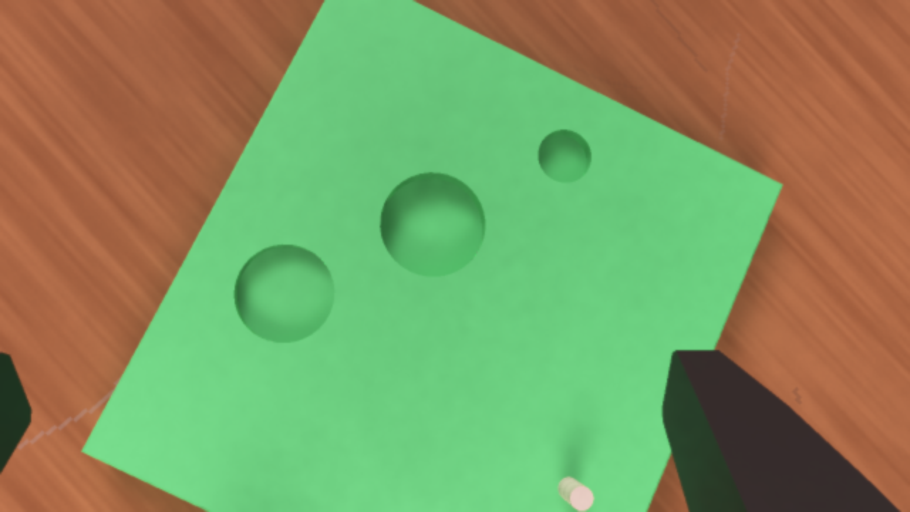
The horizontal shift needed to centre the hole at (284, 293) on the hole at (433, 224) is 31 mm.
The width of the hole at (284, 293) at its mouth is 19 mm.
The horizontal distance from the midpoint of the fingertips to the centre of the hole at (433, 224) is 33 mm.
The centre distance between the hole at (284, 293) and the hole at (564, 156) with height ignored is 61 mm.
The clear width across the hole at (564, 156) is 11 mm.
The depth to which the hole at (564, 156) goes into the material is 4 mm.
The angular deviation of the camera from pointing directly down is 9°.
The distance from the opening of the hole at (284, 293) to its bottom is 3 mm.
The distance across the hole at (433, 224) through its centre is 21 mm.
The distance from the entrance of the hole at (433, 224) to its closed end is 5 mm.
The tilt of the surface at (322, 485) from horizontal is 0°.
